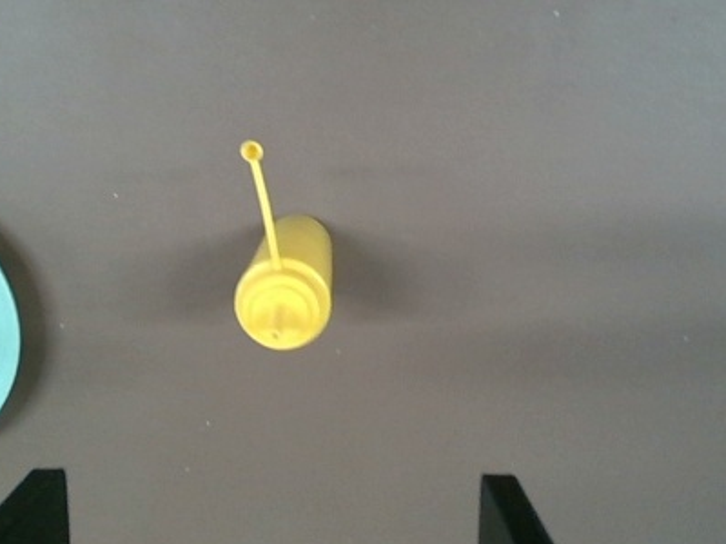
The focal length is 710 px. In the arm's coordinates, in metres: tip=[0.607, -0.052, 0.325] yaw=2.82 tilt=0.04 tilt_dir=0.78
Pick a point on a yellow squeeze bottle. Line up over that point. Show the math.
Yellow squeeze bottle: at (282, 301)
Where the gripper would land: (306, 302)
Offset right in the image ~ -0.012 m
Offset up in the image ~ 0.001 m
Image right, in the arm's axes = (cos(yaw), sin(yaw)) = (cos(2.82), sin(2.82)) = (-0.949, 0.316)
Image up, in the arm's axes = (-sin(yaw), cos(yaw)) = (-0.316, -0.949)
Move = offset right * image right + offset up * image up = -0.012 * (-0.949, 0.316) + 0.001 * (-0.316, -0.949) = (0.011, -0.005) m
Target = tip + move = (0.607, -0.052) + (0.011, -0.005) = (0.618, -0.057) m
Distance to move = sqrt(0.011**2 + (-0.005)**2) = 0.012 m
Lined up before the move (within 0.02 m)? 0.012 < 0.02, so yes
